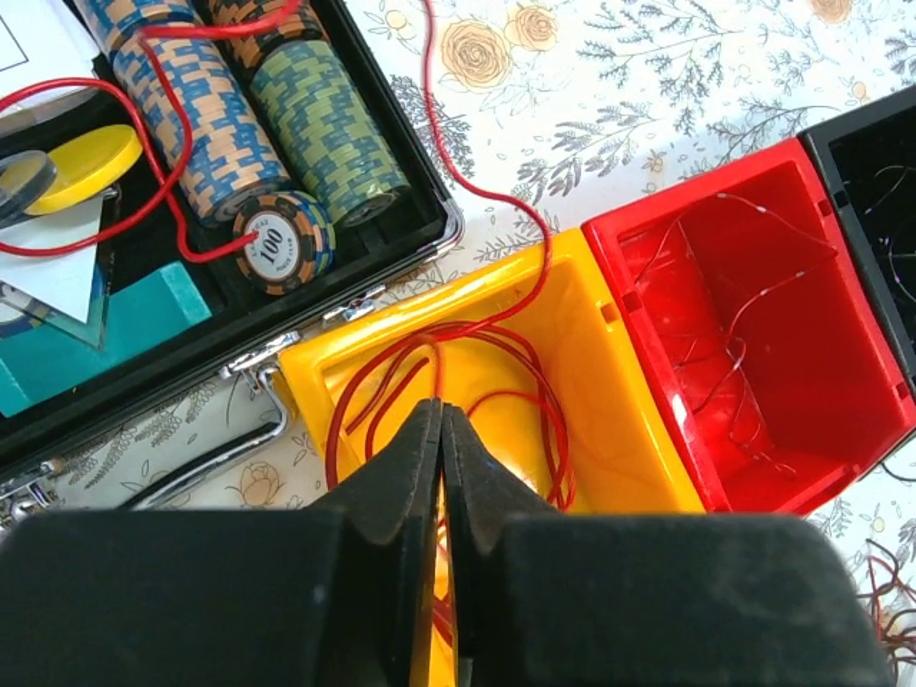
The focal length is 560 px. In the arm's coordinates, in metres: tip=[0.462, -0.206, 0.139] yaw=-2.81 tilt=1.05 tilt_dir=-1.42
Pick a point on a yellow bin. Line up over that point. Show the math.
Yellow bin: pixel (624, 461)
Spot straight below the gripper: (374, 422)
Gap right in the picture ~ 0.096 m
Gap up in the picture ~ -0.016 m
Picture right, in the arm's axes = (cos(yaw), sin(yaw)) = (cos(-2.81), sin(-2.81)) = (-0.946, -0.326)
Picture up, in the arm's axes = (-sin(yaw), cos(yaw)) = (0.326, -0.946)
Move = gap right * picture right + gap up * picture up = 0.096 * (-0.946, -0.326) + (-0.016) * (0.326, -0.946) = (-0.096, -0.016) m
Target = tip + move = (0.462, -0.206) + (-0.096, -0.016) = (0.366, -0.222) m
Length of the move = sqrt((-0.096)**2 + (-0.016)**2) = 0.097 m
Already lined up (within 0.02 m)? 0.097 >= 0.02, so no
